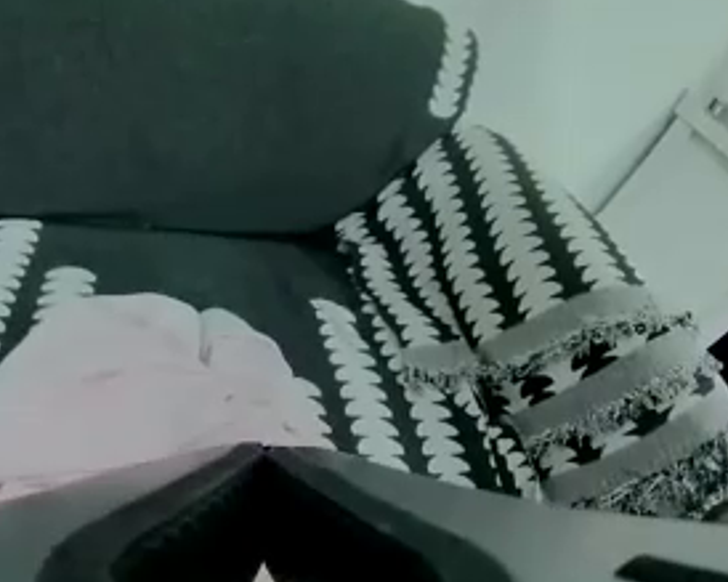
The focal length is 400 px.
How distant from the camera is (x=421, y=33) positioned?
41.0 cm

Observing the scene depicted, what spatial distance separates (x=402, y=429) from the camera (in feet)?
1.179

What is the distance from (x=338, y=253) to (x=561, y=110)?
21.41 inches

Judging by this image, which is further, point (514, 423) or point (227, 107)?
point (514, 423)

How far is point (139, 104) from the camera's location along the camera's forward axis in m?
0.292

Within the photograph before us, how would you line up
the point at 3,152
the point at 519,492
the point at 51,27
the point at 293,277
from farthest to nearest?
the point at 293,277
the point at 519,492
the point at 3,152
the point at 51,27

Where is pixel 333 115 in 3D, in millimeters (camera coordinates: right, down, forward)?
(-27, -187, 404)

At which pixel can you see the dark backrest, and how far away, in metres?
(120, 65), 0.262 metres

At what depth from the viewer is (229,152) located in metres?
0.369

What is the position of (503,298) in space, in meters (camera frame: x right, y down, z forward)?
(0.143, 0.009, 0.420)

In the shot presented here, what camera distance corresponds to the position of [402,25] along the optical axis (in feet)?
1.293

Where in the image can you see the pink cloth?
[115,389]

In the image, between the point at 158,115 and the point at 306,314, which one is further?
the point at 306,314

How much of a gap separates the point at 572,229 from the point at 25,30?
1.743 ft

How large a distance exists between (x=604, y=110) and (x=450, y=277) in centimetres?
63.5

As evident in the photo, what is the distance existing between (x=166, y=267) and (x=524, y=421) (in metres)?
0.389

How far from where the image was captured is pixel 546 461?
1.273 feet

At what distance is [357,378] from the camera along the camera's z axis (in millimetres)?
372

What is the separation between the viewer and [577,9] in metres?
0.547
